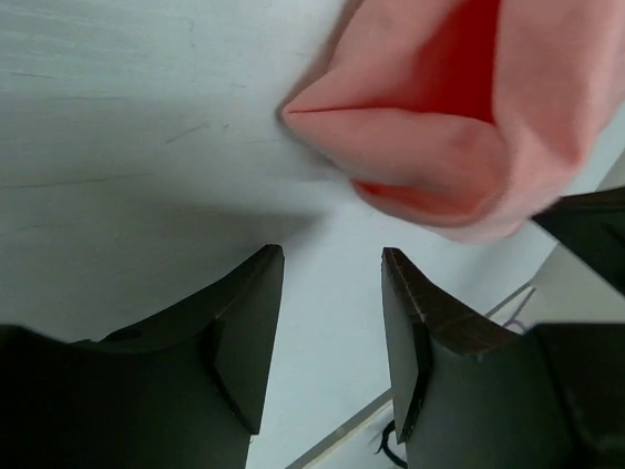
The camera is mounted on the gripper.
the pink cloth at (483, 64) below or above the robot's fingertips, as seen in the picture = above
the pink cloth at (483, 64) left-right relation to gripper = right
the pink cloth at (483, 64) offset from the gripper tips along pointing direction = 27 mm
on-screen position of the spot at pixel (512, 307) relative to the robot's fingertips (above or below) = below
